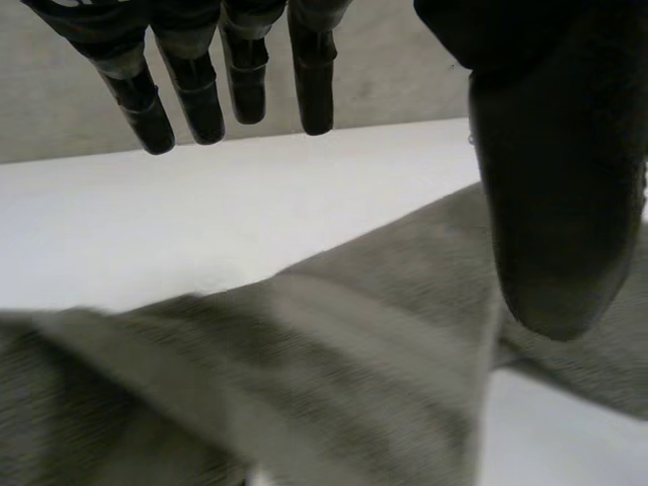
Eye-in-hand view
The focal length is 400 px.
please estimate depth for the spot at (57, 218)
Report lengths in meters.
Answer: 0.448
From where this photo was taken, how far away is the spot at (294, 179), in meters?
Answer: 0.556
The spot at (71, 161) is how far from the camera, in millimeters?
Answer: 598
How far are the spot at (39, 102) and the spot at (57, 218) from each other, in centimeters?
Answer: 23.6
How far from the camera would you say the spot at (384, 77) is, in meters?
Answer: 0.761
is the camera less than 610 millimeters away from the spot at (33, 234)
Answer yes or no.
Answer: Yes
